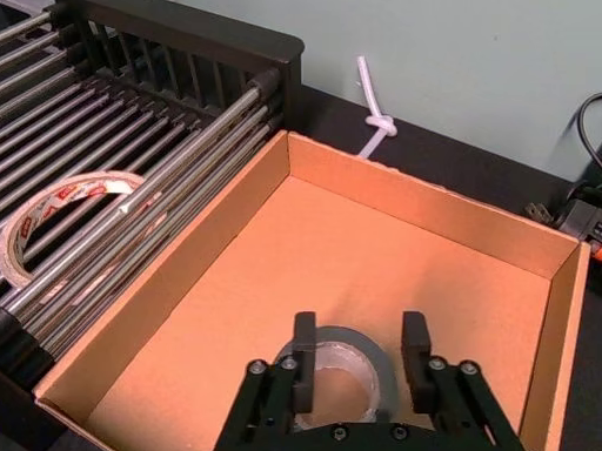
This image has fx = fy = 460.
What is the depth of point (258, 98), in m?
0.280
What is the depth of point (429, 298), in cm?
26.8
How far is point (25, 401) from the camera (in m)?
0.184
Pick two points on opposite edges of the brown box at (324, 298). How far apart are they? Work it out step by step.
Actual span ~ 22.5 cm
Edge pixels: (119, 299), (581, 297)
Apparent span = sqrt((581 - 119)**2 + (299 - 297)**2) = 462 px
